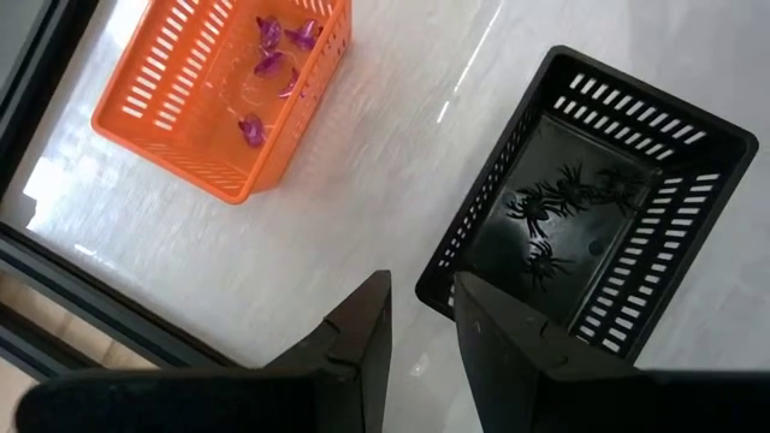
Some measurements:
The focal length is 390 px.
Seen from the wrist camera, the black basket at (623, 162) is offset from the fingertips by 14 cm right.
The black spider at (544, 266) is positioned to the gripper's right.
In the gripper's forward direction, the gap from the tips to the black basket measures 15 cm.
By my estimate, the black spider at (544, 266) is 25 cm from the camera.
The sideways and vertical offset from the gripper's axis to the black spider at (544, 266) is 9 cm right and 6 cm down.
